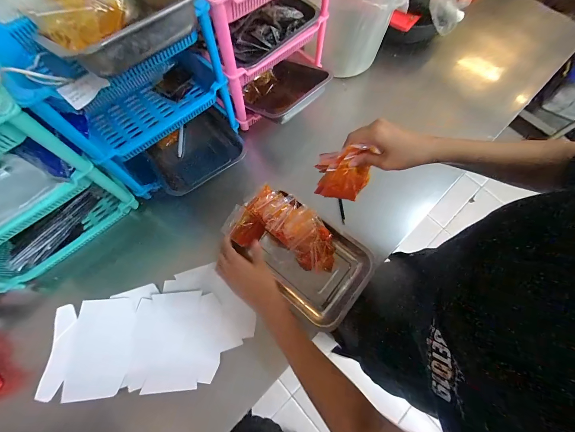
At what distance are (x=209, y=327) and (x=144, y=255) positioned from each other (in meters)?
0.386

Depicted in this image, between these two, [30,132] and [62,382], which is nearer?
[30,132]

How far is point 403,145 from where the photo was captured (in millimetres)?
351

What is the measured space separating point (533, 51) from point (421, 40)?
0.524 metres

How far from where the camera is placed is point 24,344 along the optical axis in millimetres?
592

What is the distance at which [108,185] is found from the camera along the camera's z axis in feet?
1.663

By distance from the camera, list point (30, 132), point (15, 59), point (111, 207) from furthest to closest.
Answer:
point (111, 207) → point (15, 59) → point (30, 132)

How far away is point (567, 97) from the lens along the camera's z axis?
148.1cm

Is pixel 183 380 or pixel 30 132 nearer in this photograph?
pixel 30 132

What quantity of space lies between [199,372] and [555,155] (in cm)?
66.3

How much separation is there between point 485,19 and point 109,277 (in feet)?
5.210

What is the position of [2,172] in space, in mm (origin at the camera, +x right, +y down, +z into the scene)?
(-531, -82, 469)

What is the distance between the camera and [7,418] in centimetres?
51.0

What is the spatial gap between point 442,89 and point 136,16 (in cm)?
108.7

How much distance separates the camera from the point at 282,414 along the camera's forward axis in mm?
1156

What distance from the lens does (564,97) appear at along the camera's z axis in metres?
1.488

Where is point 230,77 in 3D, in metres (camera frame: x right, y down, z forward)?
(-0.121, -0.292, 0.530)

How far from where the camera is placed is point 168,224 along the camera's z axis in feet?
2.429

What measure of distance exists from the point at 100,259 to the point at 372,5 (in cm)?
94.4

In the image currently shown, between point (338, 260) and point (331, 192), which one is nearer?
point (331, 192)

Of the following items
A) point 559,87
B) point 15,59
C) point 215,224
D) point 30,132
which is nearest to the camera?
point 30,132

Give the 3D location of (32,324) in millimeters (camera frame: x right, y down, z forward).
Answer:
(-626, 265, 617)

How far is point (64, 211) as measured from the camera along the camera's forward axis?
570 mm
